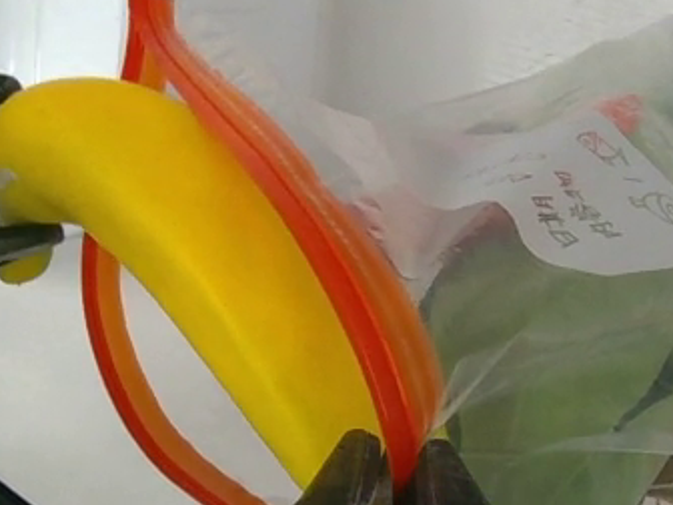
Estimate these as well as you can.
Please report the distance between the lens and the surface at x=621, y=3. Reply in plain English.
Seen from the camera, the surface at x=621, y=3 lies at a depth of 36.1 centimetres.
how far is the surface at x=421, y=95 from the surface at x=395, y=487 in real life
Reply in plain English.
From the surface at x=395, y=487 to the surface at x=421, y=95 it is 31.3 centimetres.
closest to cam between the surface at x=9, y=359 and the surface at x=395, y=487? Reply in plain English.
Of the surface at x=9, y=359 and the surface at x=395, y=487, nearest the camera position is the surface at x=395, y=487.
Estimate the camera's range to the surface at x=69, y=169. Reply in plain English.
The z-distance from the camera to the surface at x=69, y=169 is 17.7 centimetres.
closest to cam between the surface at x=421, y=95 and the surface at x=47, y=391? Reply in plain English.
Weighing the surface at x=421, y=95 against the surface at x=47, y=391 for camera distance, the nearer is the surface at x=421, y=95.
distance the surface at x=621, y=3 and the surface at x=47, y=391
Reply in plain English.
The Euclidean distance from the surface at x=621, y=3 to the surface at x=47, y=391 measures 40.9 centimetres.
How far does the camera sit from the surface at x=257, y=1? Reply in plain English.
Along the camera's viewing axis, the surface at x=257, y=1 is 39.7 centimetres out.
